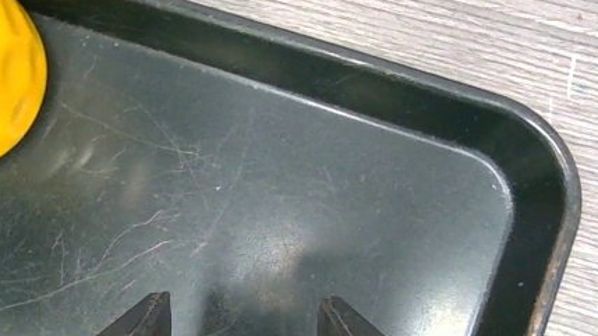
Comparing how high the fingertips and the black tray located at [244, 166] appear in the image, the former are lower.
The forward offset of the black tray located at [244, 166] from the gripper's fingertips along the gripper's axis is 8.6 centimetres.
